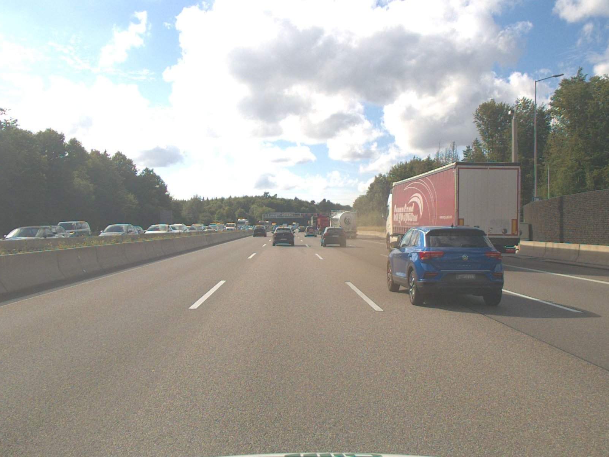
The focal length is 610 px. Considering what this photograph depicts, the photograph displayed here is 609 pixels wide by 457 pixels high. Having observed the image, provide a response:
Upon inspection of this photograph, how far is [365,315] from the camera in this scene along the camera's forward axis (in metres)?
10.6

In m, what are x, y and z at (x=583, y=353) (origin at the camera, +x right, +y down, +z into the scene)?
(3.44, 1.47, 7.61)

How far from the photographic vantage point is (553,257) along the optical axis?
29.9m

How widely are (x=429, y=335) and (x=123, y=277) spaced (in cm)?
1157

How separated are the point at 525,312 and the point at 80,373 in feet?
25.8

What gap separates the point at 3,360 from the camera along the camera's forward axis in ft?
22.7

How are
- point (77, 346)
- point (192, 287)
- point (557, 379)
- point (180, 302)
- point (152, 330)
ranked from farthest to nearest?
point (192, 287), point (180, 302), point (152, 330), point (77, 346), point (557, 379)

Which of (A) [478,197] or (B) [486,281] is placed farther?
(A) [478,197]

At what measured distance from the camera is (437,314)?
10.9m

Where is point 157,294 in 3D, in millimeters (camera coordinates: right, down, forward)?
(-3279, 1404, 13672)

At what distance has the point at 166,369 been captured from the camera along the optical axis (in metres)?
6.49

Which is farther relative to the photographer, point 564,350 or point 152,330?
point 152,330

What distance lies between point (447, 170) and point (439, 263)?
598 inches

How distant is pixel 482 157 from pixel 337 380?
718 inches

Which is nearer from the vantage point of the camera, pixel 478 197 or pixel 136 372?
pixel 136 372

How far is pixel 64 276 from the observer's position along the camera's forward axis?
54.9 ft

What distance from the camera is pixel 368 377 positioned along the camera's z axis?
6.35 meters

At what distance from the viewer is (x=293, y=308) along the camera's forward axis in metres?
11.6

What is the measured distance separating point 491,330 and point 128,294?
317 inches

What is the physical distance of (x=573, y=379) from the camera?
627 cm

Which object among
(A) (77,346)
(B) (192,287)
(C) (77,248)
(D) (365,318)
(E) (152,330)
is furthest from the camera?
(C) (77,248)

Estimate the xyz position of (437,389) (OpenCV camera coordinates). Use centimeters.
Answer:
(127, 146, 588)

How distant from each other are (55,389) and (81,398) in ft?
1.42
